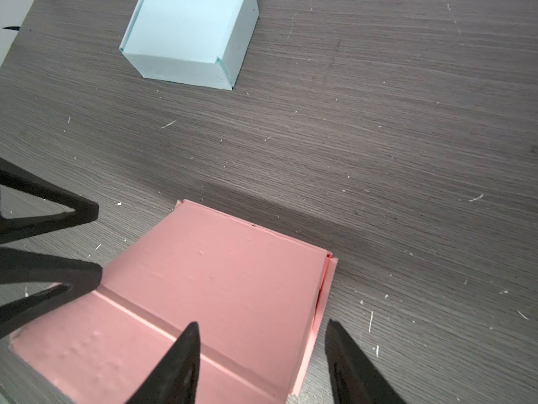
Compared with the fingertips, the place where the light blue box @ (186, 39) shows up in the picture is higher.
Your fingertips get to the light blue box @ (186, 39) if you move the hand 8.7 centimeters to the left, 12.9 centimeters up and 25.4 centimeters forward.
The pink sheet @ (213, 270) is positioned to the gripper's left.
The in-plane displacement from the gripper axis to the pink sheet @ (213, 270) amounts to 3.5 centimeters to the left and 2.3 centimeters down.
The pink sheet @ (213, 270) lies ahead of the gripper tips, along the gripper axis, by 6.1 centimeters.
